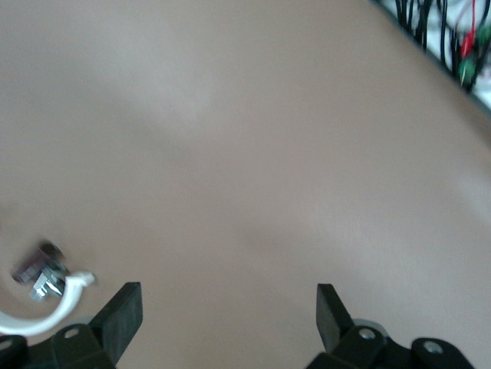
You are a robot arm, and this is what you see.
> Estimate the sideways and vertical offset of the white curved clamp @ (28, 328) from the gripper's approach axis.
left by 31.5 centimetres / down by 16.9 centimetres
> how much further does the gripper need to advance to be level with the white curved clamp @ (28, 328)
about 25.8 centimetres
